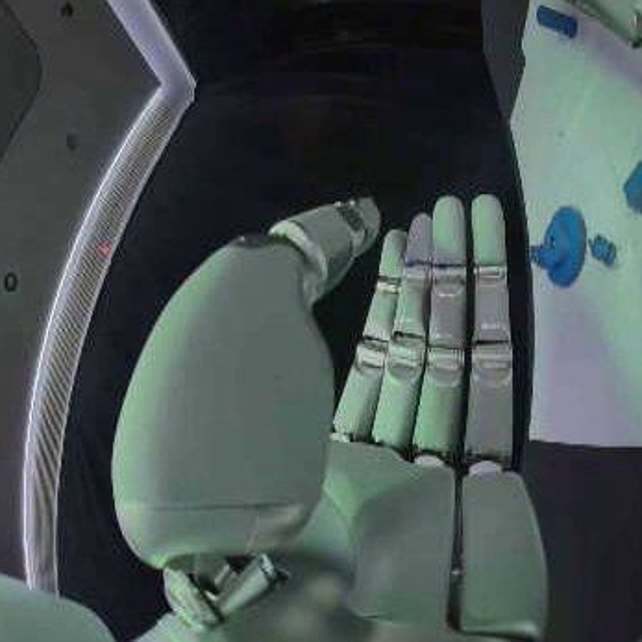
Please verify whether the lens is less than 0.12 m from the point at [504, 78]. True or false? False.
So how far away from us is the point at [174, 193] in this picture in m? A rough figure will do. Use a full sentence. The estimated depth of the point at [174, 193] from the camera is 0.95 m.
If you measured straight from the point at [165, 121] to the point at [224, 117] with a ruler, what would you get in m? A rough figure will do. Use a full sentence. In the real scene, the point at [165, 121] and the point at [224, 117] are separated by 0.42 m, point to point.
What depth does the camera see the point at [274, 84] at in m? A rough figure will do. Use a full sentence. The point at [274, 84] appears at a camera distance of 0.96 m.
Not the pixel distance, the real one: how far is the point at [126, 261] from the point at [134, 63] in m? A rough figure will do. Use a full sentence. The distance separating the point at [126, 261] and the point at [134, 63] is roughly 0.90 m.
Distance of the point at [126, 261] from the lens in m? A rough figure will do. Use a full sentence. The z-distance from the camera to the point at [126, 261] is 0.93 m.
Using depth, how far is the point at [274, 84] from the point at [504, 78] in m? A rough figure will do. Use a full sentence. The point at [274, 84] and the point at [504, 78] are 1.05 m apart.
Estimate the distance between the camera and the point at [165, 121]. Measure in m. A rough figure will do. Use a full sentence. The range from the camera to the point at [165, 121] is 1.06 m.
